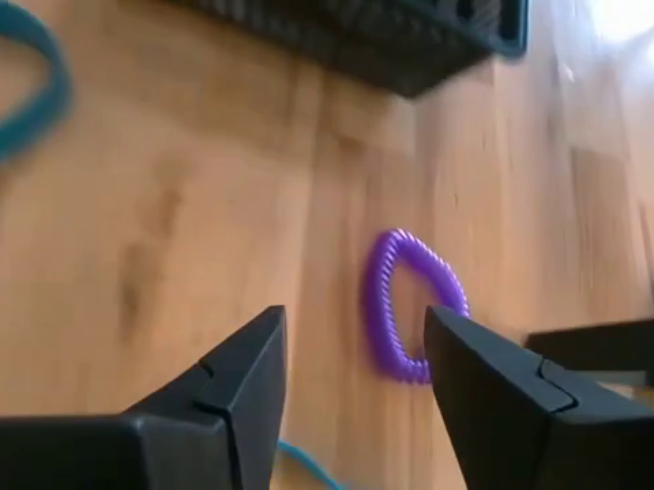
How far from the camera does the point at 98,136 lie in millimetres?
140

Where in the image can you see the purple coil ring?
[413,306]

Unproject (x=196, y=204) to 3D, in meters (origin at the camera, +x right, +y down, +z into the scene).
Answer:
(-0.043, -0.013, 0.145)

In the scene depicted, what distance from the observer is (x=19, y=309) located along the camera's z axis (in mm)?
119

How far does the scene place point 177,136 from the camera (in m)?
0.149

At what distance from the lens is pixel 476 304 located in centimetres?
17.3

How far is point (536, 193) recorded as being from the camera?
0.666 ft

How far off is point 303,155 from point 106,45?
0.253 ft

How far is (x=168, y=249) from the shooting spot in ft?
0.451

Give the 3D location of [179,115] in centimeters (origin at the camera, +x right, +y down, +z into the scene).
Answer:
(-5.1, -4.5, 15.2)

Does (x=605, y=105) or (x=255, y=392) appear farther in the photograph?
(x=605, y=105)

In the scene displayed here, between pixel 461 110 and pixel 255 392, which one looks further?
pixel 461 110

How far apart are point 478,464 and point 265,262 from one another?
0.090 metres

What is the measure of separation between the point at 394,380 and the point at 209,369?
9.6cm

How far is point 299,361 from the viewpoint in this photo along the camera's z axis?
142 millimetres

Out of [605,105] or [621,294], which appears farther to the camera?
[605,105]

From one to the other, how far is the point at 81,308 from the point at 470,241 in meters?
0.142

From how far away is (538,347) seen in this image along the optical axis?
170 millimetres
